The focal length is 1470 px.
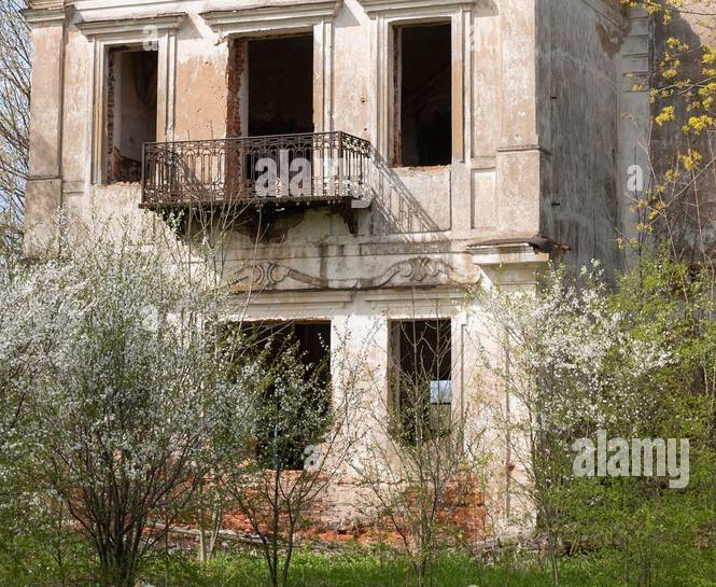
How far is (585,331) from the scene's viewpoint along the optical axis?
15.2m

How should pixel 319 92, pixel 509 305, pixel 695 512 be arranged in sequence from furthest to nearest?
pixel 319 92
pixel 509 305
pixel 695 512

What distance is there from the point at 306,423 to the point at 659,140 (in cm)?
811

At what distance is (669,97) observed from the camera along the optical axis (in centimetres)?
2168

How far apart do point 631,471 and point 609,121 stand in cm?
776

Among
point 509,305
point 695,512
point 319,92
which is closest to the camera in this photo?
point 695,512

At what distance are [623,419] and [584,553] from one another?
2053mm

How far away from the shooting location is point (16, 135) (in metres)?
29.8

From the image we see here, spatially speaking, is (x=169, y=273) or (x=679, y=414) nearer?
(x=679, y=414)

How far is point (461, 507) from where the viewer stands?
15.5 meters

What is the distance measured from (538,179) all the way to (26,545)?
310 inches

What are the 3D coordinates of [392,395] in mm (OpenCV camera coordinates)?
(432, 1287, 18658)

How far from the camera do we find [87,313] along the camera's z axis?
14.5 metres

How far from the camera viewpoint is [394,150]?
19.2 meters

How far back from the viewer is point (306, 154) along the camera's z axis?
19.2 m

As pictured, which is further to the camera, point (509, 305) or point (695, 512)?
point (509, 305)

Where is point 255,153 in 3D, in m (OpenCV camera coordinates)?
(-1.37, -1.87, 19.58)

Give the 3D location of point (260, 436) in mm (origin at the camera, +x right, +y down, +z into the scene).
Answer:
(-1032, 1502, 15517)

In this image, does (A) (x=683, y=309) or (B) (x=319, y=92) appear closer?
(A) (x=683, y=309)

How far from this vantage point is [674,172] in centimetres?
1704

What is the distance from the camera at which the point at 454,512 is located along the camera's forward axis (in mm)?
15724

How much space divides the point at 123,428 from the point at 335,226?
5601mm

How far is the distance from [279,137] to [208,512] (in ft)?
17.8
